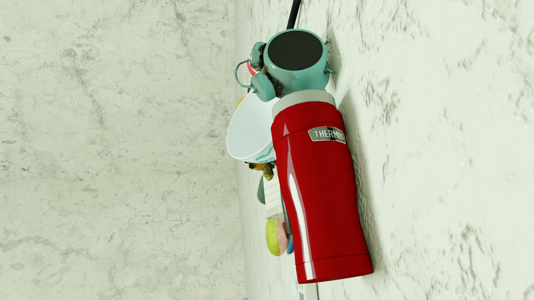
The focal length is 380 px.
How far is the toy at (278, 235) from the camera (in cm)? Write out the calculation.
Edge pixels: (277, 219), (278, 256)
Actual size parallel to the image plane ≈ 8.5 cm
Size in pixels = √((278 − 277)² + (256 − 219)²) = 37 px
Distance from the camera = focal length × actual size ÷ size in pixels = 380 × 8.5 ÷ 37 = 87.3 cm
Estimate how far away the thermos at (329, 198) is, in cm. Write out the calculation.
Edge pixels: (299, 91), (336, 279)
Actual size parallel to the image plane ≈ 21.6 cm
Size in pixels = √((336 − 299)² + (279 − 91)²) = 192 px
Distance from the camera = focal length × actual size ÷ size in pixels = 380 × 21.6 ÷ 192 = 42.8 cm
